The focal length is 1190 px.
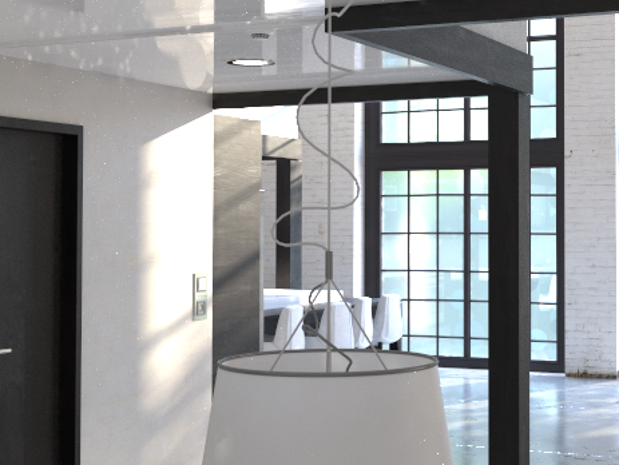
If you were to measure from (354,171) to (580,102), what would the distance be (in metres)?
2.74

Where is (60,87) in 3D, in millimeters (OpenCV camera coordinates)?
(-1137, -671, 5613)

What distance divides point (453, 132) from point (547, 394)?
11.6 feet

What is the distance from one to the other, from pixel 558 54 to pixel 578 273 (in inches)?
93.3

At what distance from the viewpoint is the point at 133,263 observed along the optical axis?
608 cm

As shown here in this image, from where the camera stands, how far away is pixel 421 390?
1.68 meters

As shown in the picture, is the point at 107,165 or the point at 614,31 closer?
the point at 107,165

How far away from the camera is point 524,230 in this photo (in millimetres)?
5724

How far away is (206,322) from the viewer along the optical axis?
6.63 meters

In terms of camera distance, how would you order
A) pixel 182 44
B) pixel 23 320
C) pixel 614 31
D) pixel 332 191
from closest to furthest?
1. pixel 182 44
2. pixel 23 320
3. pixel 614 31
4. pixel 332 191

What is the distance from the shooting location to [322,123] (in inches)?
534

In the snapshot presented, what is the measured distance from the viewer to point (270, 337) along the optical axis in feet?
31.5

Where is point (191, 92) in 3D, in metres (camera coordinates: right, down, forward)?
(-0.63, -0.76, 6.50)

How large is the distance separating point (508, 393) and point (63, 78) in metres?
2.57

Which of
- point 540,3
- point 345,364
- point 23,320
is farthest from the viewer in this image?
point 23,320

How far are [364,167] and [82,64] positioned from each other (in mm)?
8205

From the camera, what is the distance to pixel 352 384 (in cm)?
162

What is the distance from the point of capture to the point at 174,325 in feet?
20.9

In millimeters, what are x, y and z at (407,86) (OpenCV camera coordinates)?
(503, -755, 6081)

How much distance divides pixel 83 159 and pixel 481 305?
7.88 meters

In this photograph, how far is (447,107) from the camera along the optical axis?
13157mm

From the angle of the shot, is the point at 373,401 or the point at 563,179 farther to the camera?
the point at 563,179

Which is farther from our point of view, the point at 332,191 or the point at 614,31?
the point at 332,191
